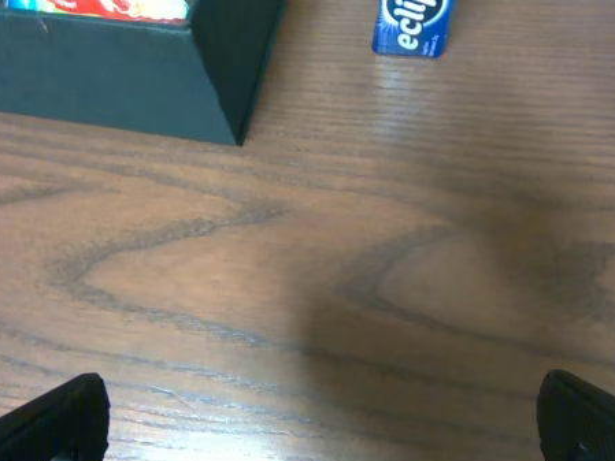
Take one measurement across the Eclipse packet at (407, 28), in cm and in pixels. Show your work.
Physical size ~ 3.6 cm
Edges: (375, 28), (447, 28)
Apparent size = 447 - 375 = 72 px
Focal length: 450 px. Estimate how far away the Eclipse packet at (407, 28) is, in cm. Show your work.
Distance from the camera = focal length * physical size / apparent size = 450 * 3.6 / 72 = 22.5 cm
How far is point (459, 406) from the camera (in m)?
0.181
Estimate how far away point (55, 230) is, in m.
0.220
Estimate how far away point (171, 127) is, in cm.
22.5
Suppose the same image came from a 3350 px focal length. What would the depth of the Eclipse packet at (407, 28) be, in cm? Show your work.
Distance from the camera = focal length * physical size / apparent size = 3350 * 3.6 / 72 = 167.5 cm
